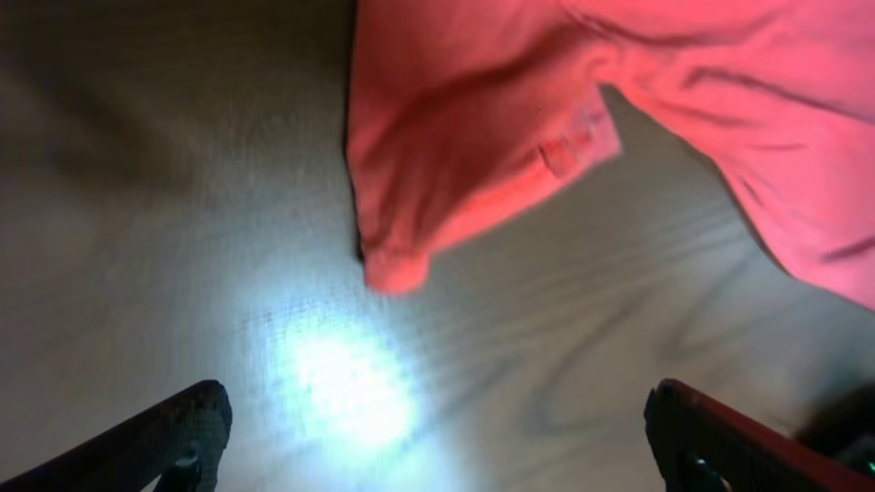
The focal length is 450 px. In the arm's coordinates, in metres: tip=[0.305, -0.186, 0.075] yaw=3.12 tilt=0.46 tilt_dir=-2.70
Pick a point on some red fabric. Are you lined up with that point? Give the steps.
Red fabric: at (481, 127)
Going straight down, the gripper lands at: (346, 282)
Gap right in the image ~ 0.043 m
Gap up in the image ~ 0.058 m
Image right, in the arm's axes = (cos(yaw), sin(yaw)) = (cos(3.12), sin(3.12)) = (-1.000, 0.022)
Image up, in the arm's axes = (-sin(yaw), cos(yaw)) = (-0.022, -1.000)
Move = gap right * image right + gap up * image up = 0.043 * (-1.000, 0.022) + 0.058 * (-0.022, -1.000) = (-0.044, -0.057) m
Target = tip + move = (0.305, -0.186) + (-0.044, -0.057) = (0.261, -0.243) m
Distance to move = sqrt((-0.044)**2 + (-0.057)**2) = 0.072 m
Lined up (within 0.02 m)? 0.072 >= 0.02, so no
